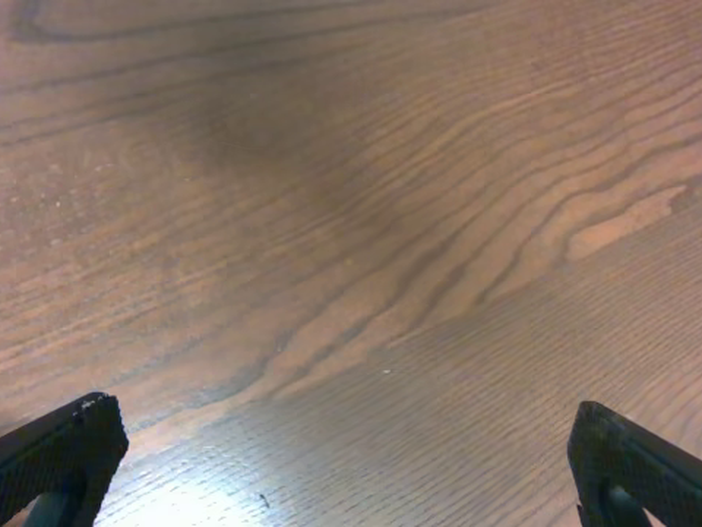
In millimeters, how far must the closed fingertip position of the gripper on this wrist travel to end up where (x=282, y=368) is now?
200

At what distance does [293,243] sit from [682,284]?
302 mm

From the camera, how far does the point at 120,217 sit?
0.272 m

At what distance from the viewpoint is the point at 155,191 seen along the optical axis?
0.278m

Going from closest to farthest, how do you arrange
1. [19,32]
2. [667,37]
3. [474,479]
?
1. [19,32]
2. [474,479]
3. [667,37]

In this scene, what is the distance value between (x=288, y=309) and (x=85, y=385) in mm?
122

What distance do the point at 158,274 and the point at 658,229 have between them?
1.188 feet

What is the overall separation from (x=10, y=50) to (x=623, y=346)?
44.4cm

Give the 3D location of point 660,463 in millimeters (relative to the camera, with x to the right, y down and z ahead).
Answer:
(47, 30, 73)

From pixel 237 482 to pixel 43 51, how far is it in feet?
0.904

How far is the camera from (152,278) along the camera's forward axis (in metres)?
0.274

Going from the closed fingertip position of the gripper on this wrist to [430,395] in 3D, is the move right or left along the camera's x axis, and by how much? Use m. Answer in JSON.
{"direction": "right", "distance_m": 0.054}

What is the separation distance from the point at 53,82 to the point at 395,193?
0.215m

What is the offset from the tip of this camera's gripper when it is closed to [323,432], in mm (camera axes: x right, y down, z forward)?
(-14, 70, 197)

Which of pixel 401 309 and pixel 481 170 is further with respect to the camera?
pixel 481 170

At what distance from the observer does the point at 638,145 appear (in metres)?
0.368

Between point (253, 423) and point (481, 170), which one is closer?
point (253, 423)

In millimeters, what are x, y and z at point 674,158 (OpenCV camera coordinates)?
(254, -82, 376)

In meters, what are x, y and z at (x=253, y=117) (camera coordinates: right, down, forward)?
(-0.061, -0.091, 0.296)

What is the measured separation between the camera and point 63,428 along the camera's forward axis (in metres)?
0.078

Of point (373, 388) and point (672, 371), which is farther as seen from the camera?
point (672, 371)

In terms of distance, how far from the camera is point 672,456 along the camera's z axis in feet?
0.239

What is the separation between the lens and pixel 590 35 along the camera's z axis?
14.33 inches

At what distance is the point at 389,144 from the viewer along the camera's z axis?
1.039 ft

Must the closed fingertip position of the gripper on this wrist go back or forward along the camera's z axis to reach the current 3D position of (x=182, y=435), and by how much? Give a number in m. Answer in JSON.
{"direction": "forward", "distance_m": 0.177}

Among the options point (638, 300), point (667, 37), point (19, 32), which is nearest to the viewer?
point (19, 32)

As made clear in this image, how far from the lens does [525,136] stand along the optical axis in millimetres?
343
